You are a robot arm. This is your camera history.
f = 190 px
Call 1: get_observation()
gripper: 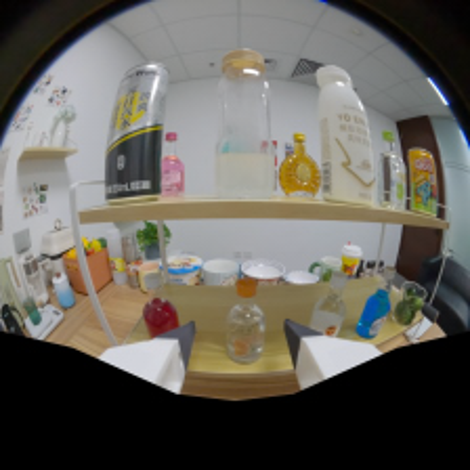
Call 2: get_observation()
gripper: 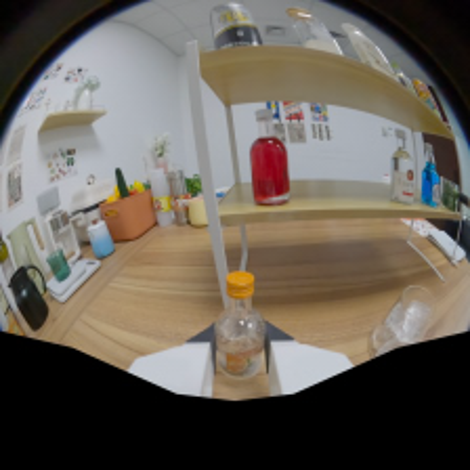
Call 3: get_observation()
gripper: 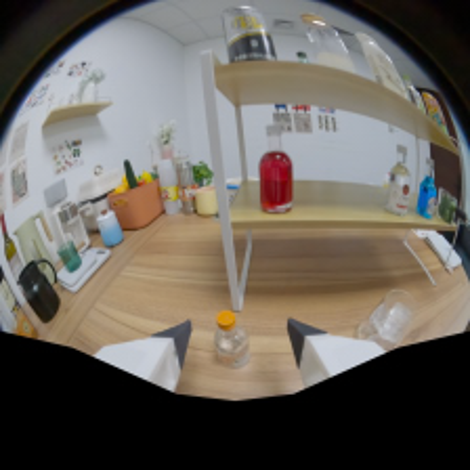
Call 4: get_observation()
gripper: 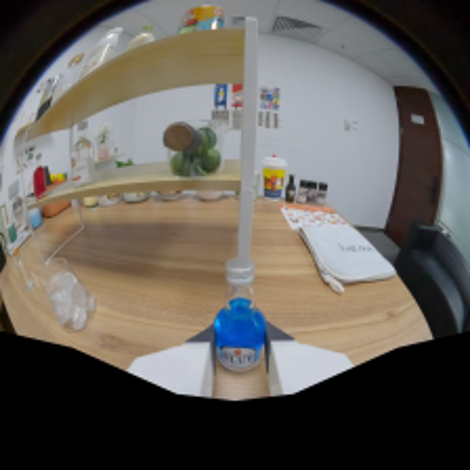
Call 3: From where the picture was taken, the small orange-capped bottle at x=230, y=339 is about 16.3 cm away.
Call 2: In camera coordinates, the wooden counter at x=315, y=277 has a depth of 30.3 cm.
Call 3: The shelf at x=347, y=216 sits 18.1 cm from the camera.
